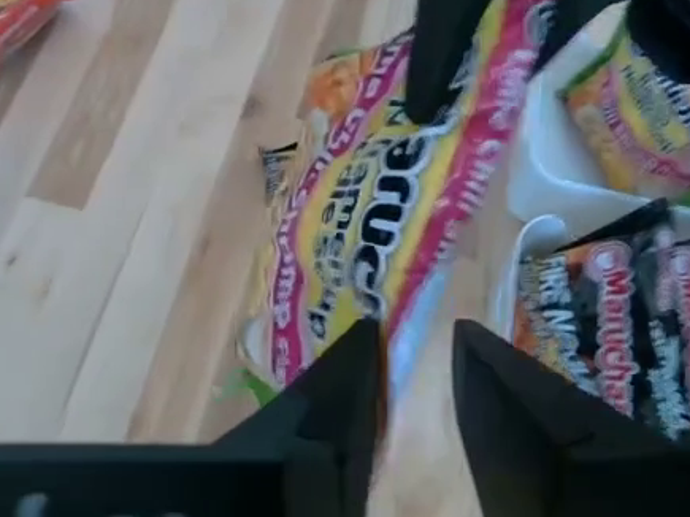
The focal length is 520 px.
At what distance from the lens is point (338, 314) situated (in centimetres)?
12.4

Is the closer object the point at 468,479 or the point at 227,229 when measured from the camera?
the point at 468,479

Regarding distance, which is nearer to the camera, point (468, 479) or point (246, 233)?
point (468, 479)

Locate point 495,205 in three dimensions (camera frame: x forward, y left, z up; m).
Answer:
(0.397, -0.119, 0.042)

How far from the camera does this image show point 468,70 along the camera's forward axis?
11.1 cm

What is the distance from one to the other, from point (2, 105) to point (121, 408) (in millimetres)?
263

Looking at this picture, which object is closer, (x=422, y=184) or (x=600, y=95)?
(x=422, y=184)

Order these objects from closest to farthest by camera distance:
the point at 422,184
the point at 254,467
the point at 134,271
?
the point at 254,467 < the point at 422,184 < the point at 134,271

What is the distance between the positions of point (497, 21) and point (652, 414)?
22.0 cm

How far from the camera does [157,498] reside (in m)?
0.04

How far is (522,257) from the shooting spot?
328 mm

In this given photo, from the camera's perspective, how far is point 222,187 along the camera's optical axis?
15.66 inches

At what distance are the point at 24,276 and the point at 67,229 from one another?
0.144 feet

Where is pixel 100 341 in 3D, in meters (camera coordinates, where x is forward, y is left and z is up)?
(0.361, 0.168, -0.058)

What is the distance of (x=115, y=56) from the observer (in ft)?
1.42

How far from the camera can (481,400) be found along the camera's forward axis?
0.08 meters

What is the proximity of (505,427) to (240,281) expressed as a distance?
1.042 feet

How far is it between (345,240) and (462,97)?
43mm

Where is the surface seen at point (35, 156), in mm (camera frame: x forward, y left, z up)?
(403, 238, 79)

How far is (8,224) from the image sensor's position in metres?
0.39

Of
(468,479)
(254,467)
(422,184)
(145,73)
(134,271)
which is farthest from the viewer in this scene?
(145,73)

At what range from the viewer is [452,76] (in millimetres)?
113

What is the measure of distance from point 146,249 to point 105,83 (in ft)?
0.50
